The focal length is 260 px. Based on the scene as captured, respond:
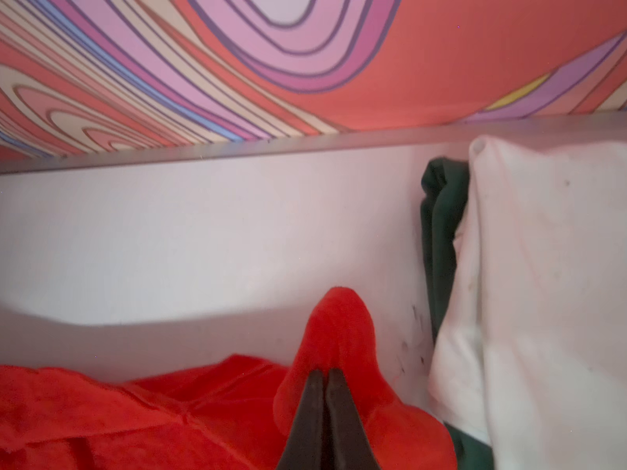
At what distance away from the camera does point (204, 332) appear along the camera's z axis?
9.44 inches

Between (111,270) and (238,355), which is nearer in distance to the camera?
(238,355)

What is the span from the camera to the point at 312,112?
0.28m

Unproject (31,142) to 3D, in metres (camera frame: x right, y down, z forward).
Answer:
(-0.379, -0.117, 0.367)

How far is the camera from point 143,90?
0.28 meters

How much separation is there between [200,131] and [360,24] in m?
0.21

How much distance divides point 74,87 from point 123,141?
0.07 metres

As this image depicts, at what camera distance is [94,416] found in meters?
0.21

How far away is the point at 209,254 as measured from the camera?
0.871 feet

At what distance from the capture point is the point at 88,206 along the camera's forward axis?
32.0 cm

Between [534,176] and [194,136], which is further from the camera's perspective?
[194,136]

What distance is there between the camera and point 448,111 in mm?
267

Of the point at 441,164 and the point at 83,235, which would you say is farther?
the point at 83,235

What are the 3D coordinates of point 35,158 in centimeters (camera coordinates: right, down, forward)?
(-40.3, -10.4, 39.7)

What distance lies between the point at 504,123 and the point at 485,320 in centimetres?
21.3

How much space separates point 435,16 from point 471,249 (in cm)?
16.7

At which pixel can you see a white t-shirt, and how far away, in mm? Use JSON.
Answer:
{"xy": [590, 284], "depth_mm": 157}

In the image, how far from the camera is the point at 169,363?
237 mm
